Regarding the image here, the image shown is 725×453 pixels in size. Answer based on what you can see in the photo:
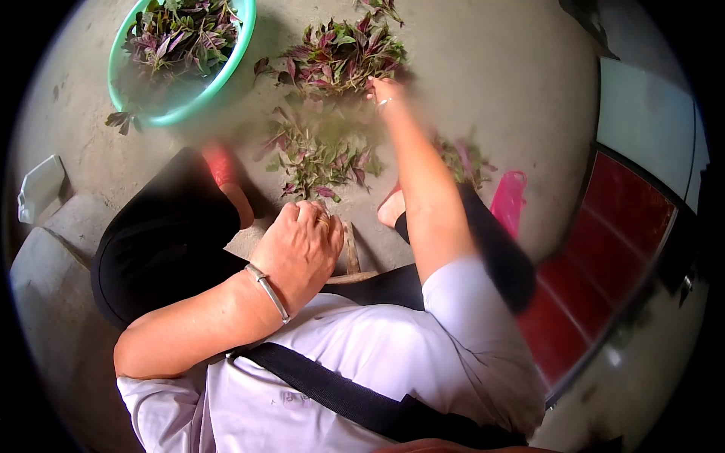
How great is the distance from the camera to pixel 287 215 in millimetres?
211

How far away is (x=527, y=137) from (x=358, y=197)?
70.4 cm

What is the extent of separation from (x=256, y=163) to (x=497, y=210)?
31.80 inches

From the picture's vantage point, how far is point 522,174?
74.6 centimetres

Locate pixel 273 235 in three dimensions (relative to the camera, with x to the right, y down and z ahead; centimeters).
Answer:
(-7.6, 1.0, 19.3)

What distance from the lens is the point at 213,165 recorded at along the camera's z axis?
445mm

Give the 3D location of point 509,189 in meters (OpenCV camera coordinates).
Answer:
(0.529, -0.125, 0.699)

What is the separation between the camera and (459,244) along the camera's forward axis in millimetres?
247

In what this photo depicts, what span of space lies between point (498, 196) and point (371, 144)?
1.743 feet

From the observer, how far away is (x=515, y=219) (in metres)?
0.697

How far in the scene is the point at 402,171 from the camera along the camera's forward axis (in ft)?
1.075

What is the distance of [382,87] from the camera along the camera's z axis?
0.382 metres

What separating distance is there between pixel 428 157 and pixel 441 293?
0.611 ft

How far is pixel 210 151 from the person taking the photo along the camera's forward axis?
1.446 feet

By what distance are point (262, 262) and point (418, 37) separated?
24.23 inches

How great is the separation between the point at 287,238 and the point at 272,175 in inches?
15.48

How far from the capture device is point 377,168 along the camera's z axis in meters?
0.603

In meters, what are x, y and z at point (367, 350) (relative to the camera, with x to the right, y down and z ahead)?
(0.006, 0.108, 0.177)
